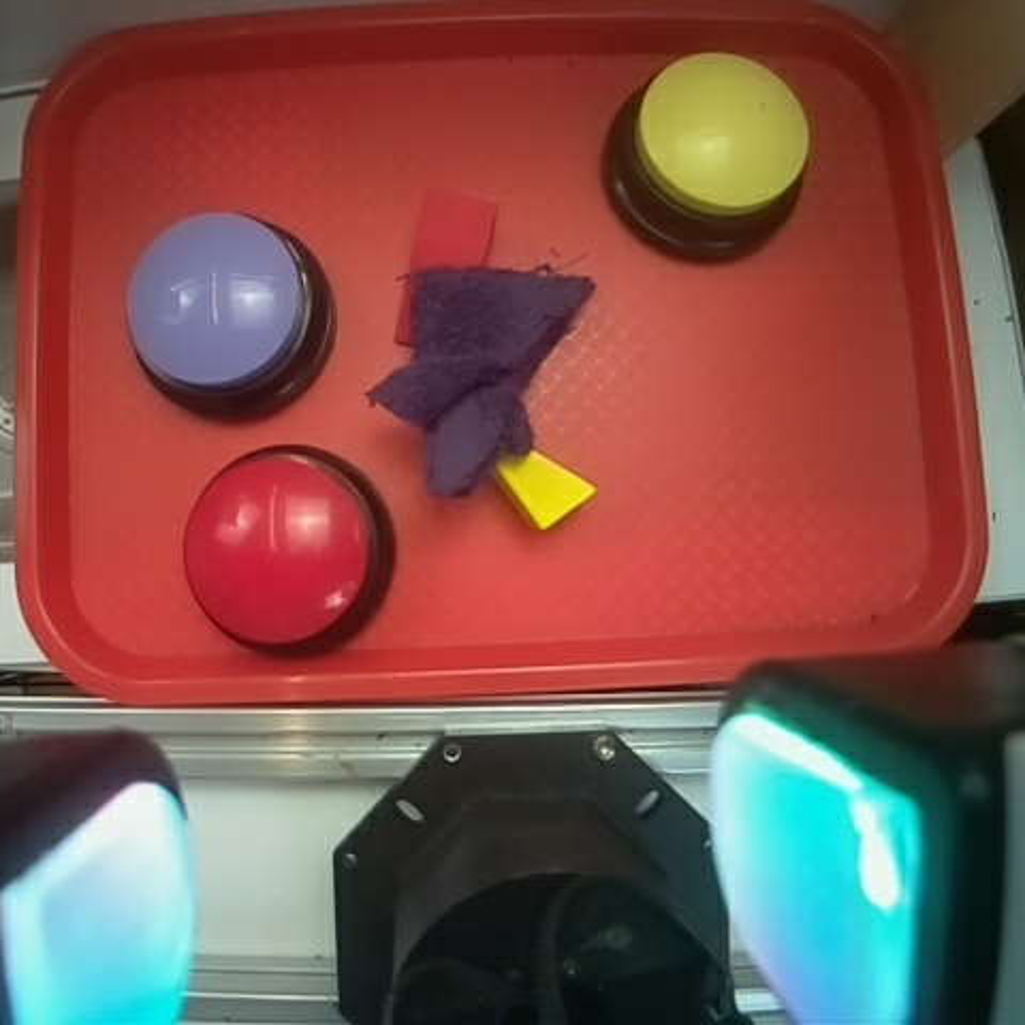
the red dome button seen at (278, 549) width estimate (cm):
8.0
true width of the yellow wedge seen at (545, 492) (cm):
2.3
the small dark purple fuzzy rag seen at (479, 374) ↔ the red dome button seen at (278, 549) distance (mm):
99
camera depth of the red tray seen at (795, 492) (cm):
30.1
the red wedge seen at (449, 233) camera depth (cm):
28.7
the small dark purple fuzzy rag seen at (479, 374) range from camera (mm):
252
